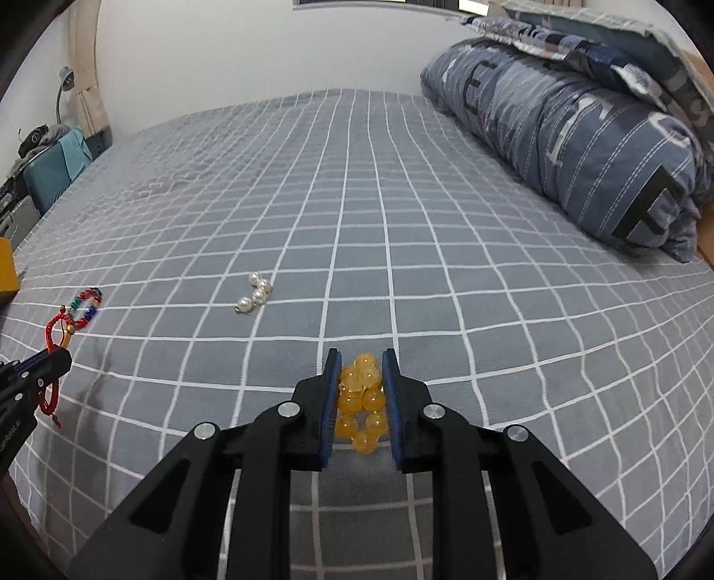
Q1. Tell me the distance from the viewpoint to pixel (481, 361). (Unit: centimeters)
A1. 16.6 centimeters.

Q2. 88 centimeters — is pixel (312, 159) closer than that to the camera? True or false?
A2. True.

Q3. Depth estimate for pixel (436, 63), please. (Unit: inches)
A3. 24.8 inches.

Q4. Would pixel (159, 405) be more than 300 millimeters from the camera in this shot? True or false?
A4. False.

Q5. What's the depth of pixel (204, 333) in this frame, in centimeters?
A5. 18.1 centimeters.

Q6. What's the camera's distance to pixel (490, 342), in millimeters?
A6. 176 millimeters.

